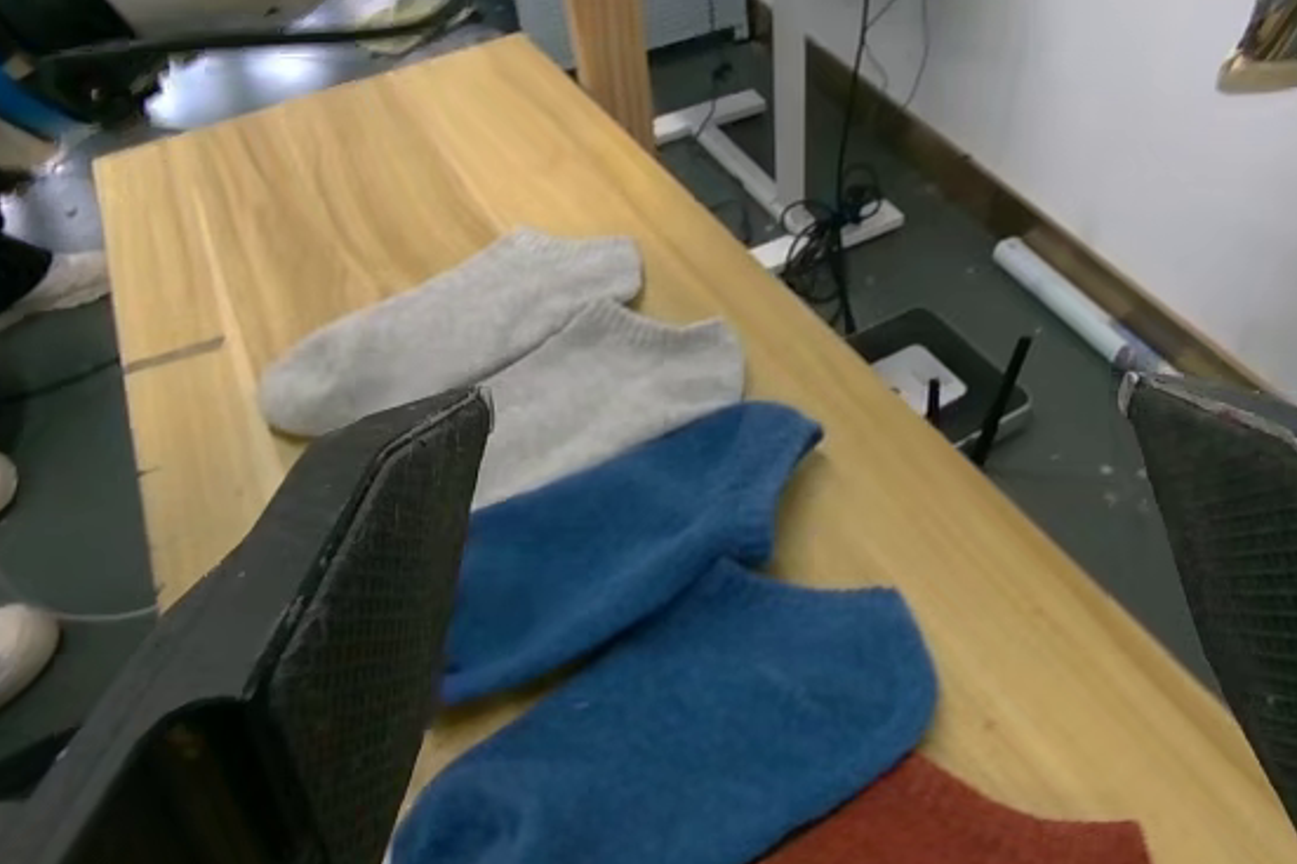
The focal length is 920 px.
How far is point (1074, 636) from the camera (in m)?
0.315
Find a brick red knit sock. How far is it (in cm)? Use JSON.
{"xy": [916, 822], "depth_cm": 27.2}
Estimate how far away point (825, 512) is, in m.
0.364
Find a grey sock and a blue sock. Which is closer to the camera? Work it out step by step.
Grey sock: pixel (483, 314), depth ≈ 45.7 cm
Blue sock: pixel (761, 698), depth ≈ 29.2 cm
Comparison: 29.2 < 45.7
Answer: blue sock
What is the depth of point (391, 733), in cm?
7.5
